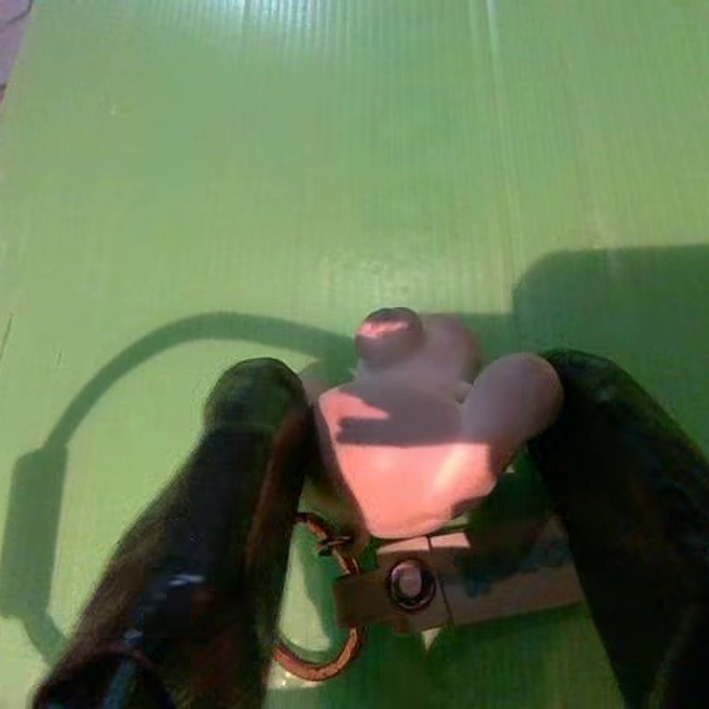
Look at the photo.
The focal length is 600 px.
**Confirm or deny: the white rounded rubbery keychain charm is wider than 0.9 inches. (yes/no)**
yes

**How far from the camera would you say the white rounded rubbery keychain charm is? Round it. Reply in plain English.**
4 inches, roughly.

